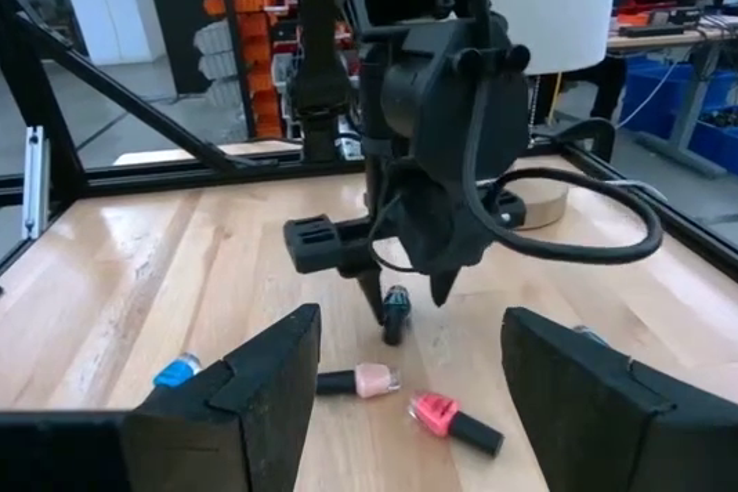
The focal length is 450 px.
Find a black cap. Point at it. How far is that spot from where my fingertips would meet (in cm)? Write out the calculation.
Where the fingertips would meet: at (408, 321), depth ~ 10.9 cm
Black cap: at (467, 429), depth ~ 27.5 cm
Ahead = object depth - fingertip depth = 27.5 - 10.9 = 16.6 cm
Right of the fingertips ~ 5.3 cm
Down from the fingertips ~ 9.5 cm
Distance = sqrt(ahead**2 + right**2 + down**2) = sqrt(16.6**2 + 5.3**2 + 9.5**2) = 19.8 cm
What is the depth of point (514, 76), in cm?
20.4
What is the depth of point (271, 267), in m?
0.462
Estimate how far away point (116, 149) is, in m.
3.074
